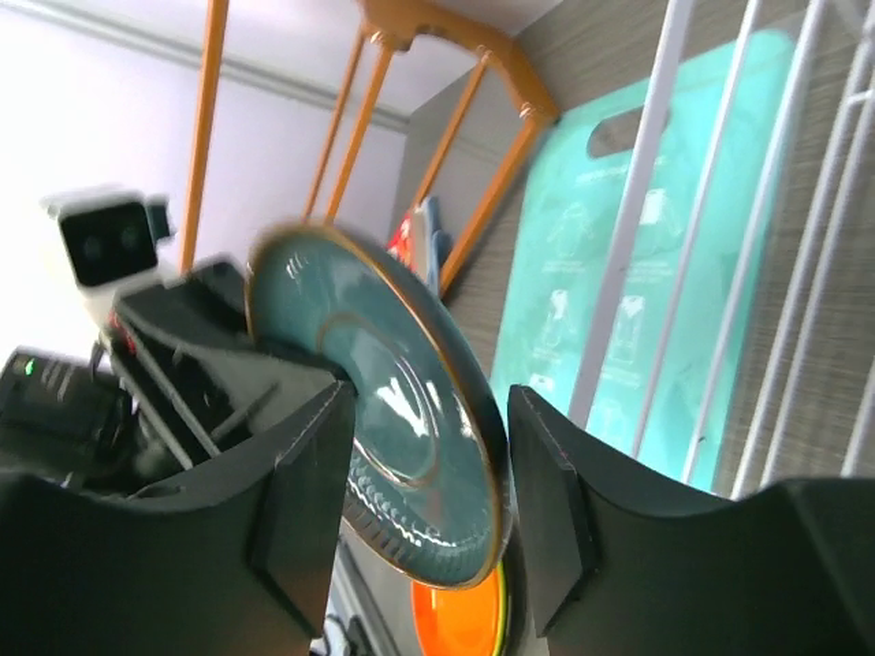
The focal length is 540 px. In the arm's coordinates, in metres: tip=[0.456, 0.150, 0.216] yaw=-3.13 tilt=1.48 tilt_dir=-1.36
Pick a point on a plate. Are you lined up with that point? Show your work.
Plate: at (397, 410)
Spot straight below the gripper: (457, 396)
Error right in the picture ≈ -0.038 m
Error up in the picture ≈ 0.007 m (measured parallel to the ground, though from here the point appears below the landing spot)
Picture right, in the arm's axes = (cos(yaw), sin(yaw)) = (cos(-3.13), sin(-3.13)) = (-1.000, -0.012)
Picture up, in the arm's axes = (-sin(yaw), cos(yaw)) = (0.012, -1.000)
Move = error right · picture right + error up · picture up = -0.038 · (-1.000, -0.012) + 0.007 · (0.012, -1.000) = (0.038, -0.007) m
New position = tip + move = (0.456, 0.150) + (0.038, -0.007) = (0.494, 0.143) m
Length of the move = √(0.038² + (-0.007)²) = 0.039 m
Lined up (within 0.02 m)? 0.039 ≥ 0.02, so no
